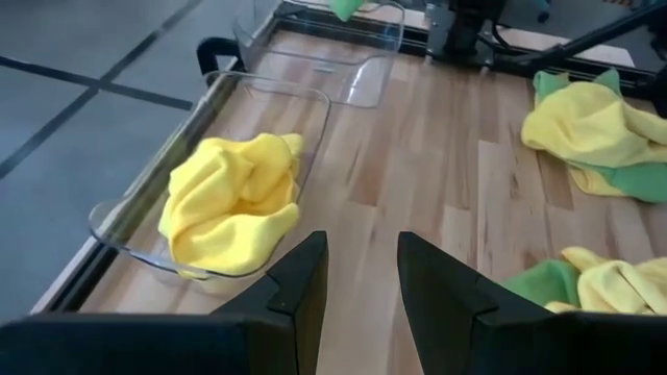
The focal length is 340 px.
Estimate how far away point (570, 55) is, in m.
0.599
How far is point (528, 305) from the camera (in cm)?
6.2
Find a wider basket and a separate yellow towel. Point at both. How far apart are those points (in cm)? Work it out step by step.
Wider basket: at (341, 67), depth ≈ 63.2 cm
Separate yellow towel: at (230, 213), depth ≈ 34.4 cm
Gap in the image plane ≈ 28.0 cm
Depth gap = 63.2 − 34.4 = 28.8 cm
Distance = √(gap in the image plane² + depth gap²) = √(28.0² + 28.8²) = 40.2 cm
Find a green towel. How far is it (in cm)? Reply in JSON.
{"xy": [545, 284], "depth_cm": 37.8}
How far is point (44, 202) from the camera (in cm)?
142.2
